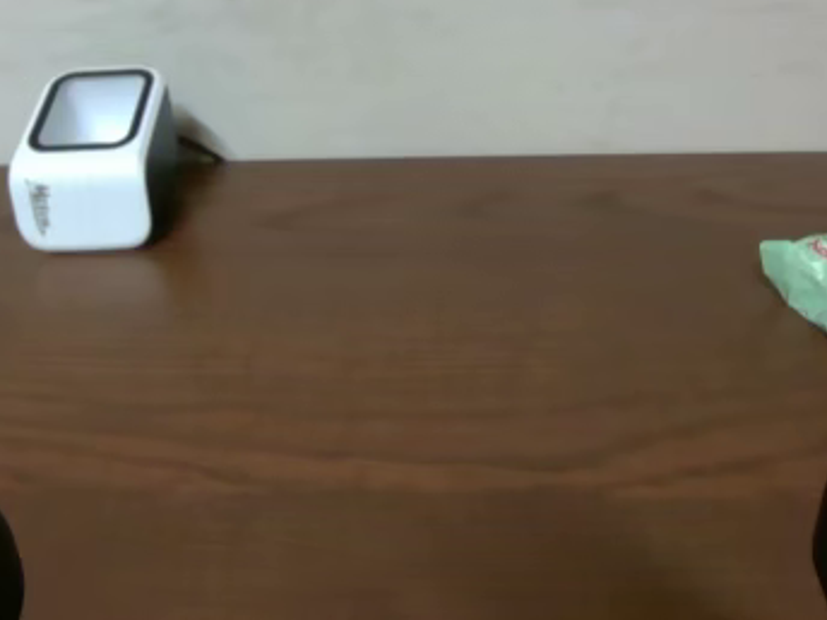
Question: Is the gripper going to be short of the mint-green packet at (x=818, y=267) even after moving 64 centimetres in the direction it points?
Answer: No

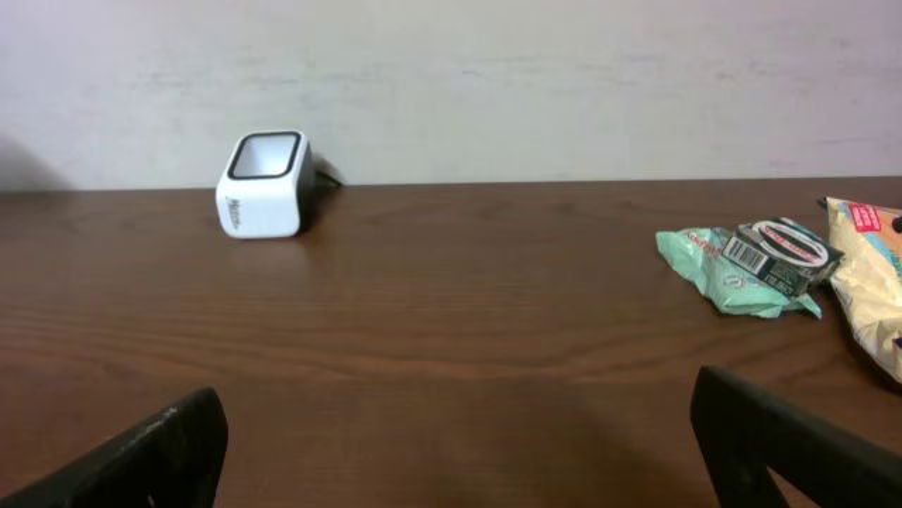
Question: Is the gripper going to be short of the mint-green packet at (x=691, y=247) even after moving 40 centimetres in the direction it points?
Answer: No

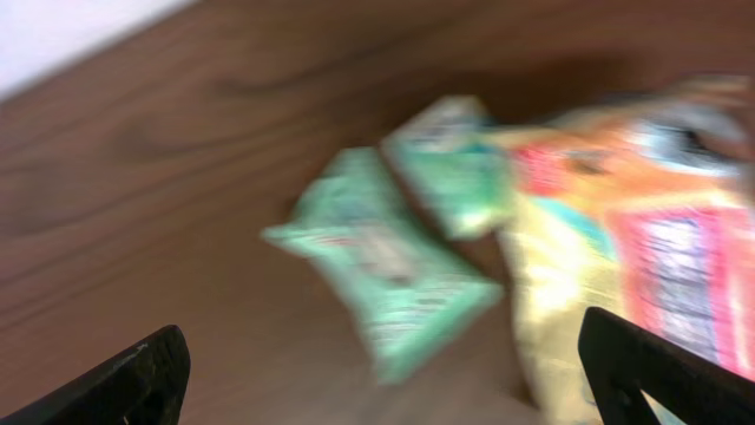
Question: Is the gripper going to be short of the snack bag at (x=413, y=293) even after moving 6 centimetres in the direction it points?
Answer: Yes

